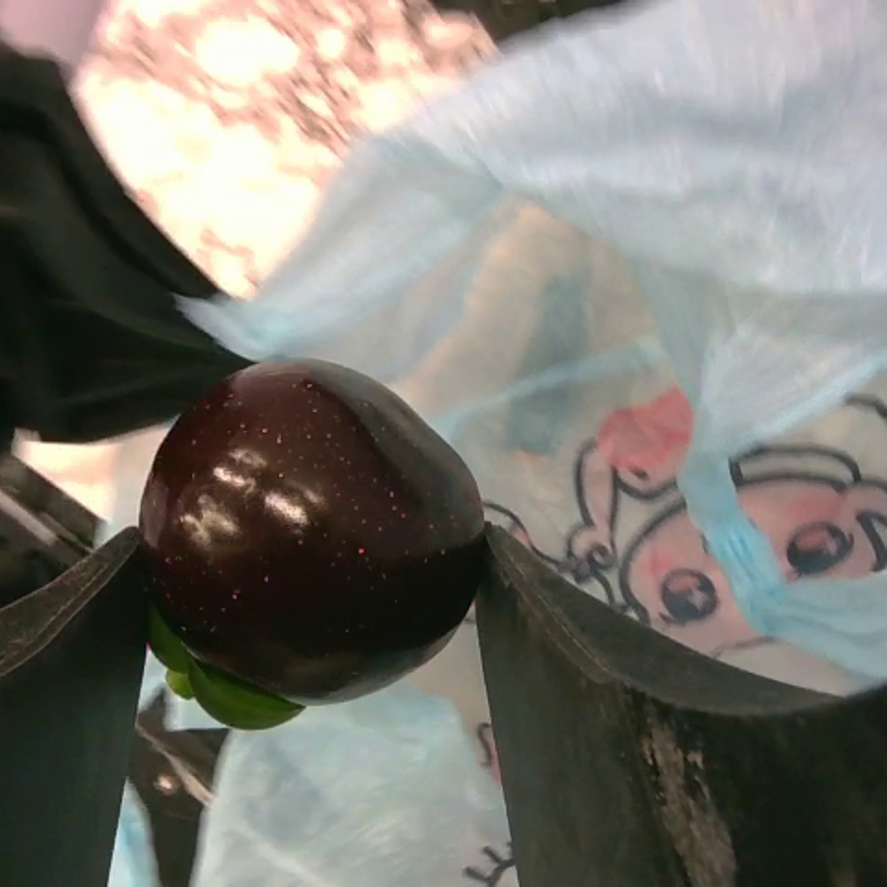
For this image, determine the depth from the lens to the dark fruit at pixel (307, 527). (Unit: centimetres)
It's about 11.4 cm away.
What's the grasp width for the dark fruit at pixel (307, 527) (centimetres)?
Close to 6.1 cm.
